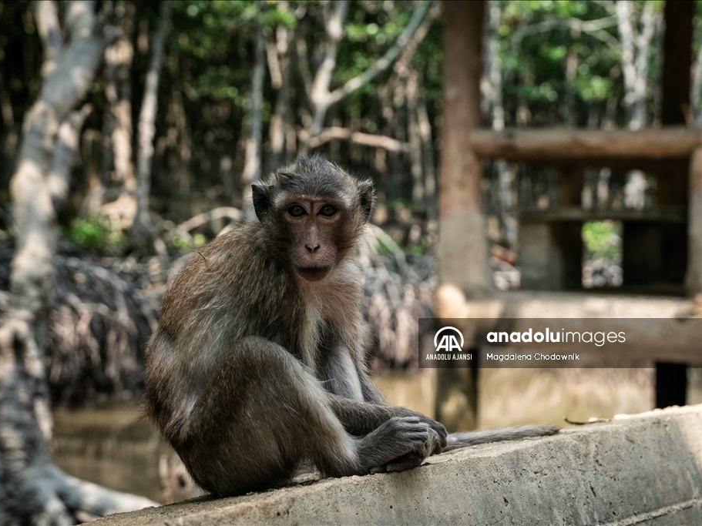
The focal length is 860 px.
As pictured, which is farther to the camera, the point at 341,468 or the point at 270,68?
the point at 270,68

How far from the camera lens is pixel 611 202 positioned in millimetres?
29121

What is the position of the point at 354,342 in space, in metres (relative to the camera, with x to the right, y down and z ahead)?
(0.01, 0.31, 3.37)

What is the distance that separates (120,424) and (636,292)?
652 centimetres

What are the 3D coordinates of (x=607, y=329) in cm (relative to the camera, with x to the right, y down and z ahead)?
(211, 54, 705)

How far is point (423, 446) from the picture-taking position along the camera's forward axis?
9.29ft

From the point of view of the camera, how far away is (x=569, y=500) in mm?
3338

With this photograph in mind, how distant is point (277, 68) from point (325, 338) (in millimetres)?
17053

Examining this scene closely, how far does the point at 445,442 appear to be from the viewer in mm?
3019

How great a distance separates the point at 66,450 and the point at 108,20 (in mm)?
4973

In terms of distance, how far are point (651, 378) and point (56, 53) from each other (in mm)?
10254

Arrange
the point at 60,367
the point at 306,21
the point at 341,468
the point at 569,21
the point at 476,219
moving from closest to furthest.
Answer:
the point at 341,468, the point at 476,219, the point at 60,367, the point at 306,21, the point at 569,21

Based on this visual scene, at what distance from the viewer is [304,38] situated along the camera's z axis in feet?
64.9

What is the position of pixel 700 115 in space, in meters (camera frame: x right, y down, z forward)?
(9.35, -3.94, 22.98)

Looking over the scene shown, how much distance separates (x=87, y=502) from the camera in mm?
6421

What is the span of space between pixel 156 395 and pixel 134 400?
9.14m

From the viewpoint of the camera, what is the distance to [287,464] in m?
2.86

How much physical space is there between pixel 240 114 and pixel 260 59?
8.35 meters

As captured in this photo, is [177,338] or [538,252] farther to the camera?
[538,252]

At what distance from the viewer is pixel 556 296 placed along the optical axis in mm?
7429

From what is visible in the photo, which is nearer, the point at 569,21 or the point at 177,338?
the point at 177,338

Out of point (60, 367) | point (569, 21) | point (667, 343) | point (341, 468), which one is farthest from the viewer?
point (569, 21)

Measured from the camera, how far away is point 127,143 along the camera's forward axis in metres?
16.3
